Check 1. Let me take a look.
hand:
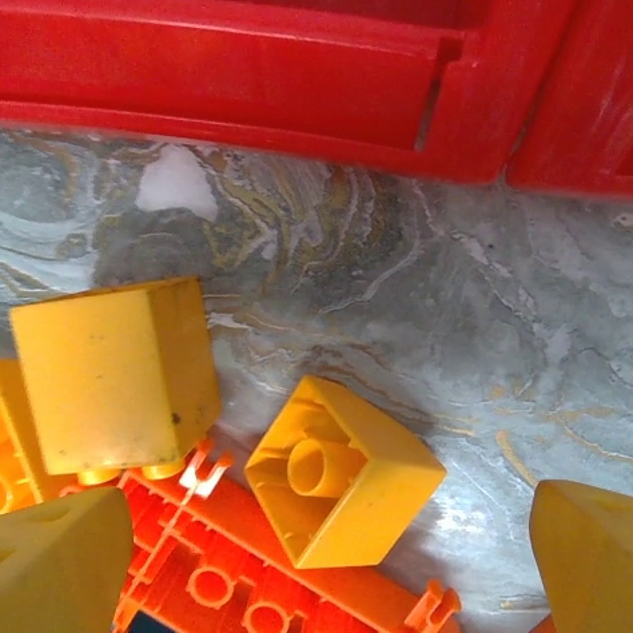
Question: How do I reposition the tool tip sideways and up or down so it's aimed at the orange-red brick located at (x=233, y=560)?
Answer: 2.4 cm to the left and 3.7 cm down

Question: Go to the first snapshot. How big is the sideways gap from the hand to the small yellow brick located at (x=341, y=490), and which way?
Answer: 0.2 cm to the right

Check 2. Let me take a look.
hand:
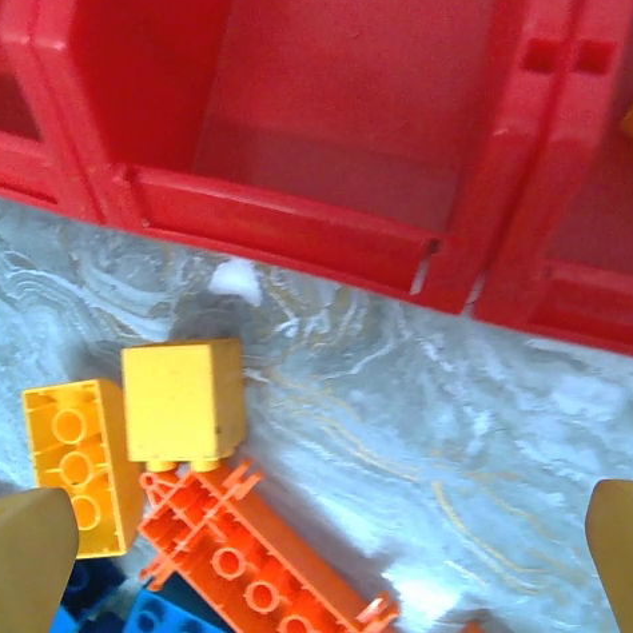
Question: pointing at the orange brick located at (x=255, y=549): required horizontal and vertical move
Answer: 2.5 cm to the left and 7.9 cm down

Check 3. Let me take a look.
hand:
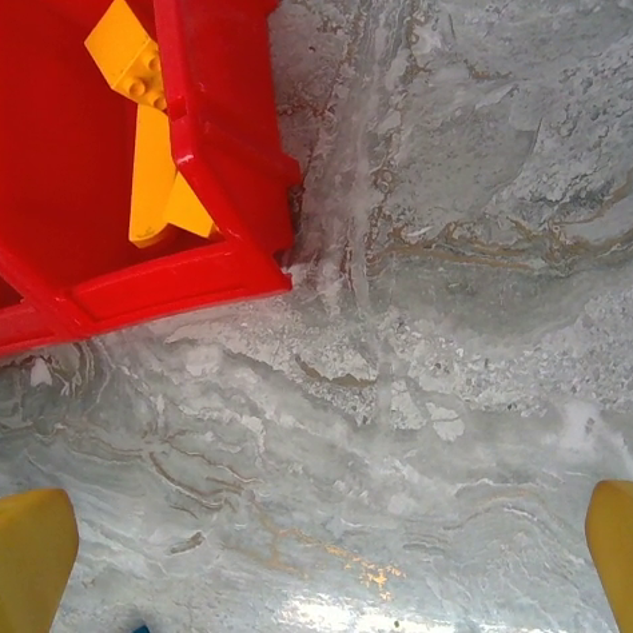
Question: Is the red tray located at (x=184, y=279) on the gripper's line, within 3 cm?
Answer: nope

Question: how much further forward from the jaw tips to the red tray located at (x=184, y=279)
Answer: 13.3 cm

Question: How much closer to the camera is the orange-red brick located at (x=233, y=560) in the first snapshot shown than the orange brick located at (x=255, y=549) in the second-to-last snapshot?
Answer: 5.3 cm

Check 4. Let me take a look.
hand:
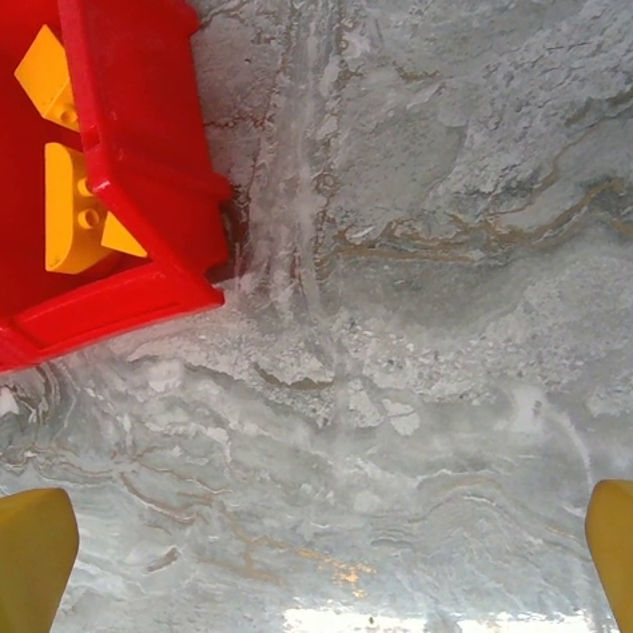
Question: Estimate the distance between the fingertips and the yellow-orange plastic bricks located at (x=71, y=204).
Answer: 21.0 cm

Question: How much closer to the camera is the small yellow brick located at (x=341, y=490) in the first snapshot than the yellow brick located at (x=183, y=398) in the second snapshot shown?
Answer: 5.5 cm

